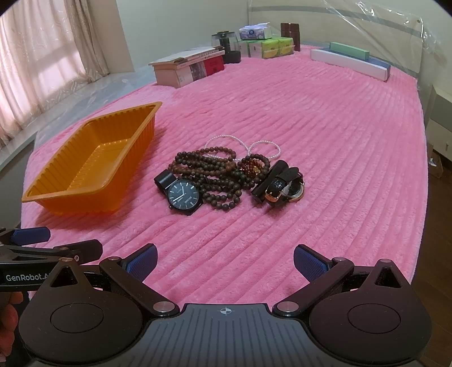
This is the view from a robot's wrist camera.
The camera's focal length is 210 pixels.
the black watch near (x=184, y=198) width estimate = 1.5 inches.
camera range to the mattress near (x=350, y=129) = 14.4 inches.
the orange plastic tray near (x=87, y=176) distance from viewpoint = 13.9 inches.
